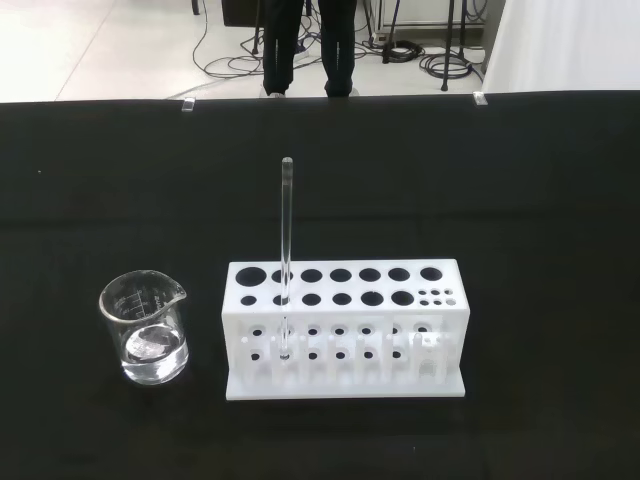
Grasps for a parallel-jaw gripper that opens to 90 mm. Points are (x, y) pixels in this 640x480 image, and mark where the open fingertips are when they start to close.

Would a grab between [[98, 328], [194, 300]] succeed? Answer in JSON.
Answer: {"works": true}

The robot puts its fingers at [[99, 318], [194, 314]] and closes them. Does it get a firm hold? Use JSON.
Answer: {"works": true}

